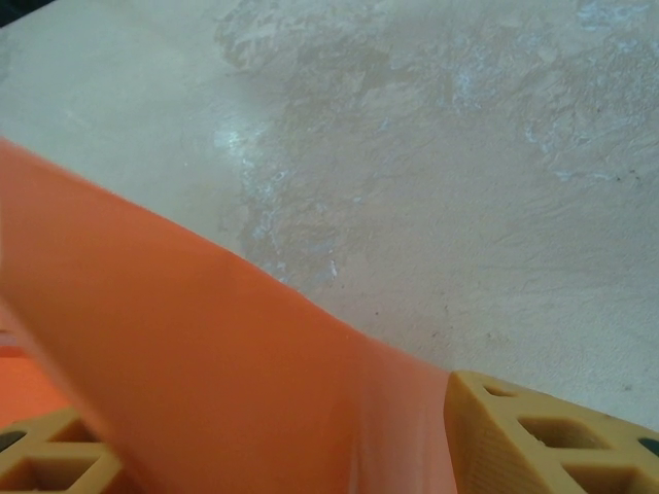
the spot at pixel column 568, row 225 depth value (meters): 0.20
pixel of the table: column 463, row 153
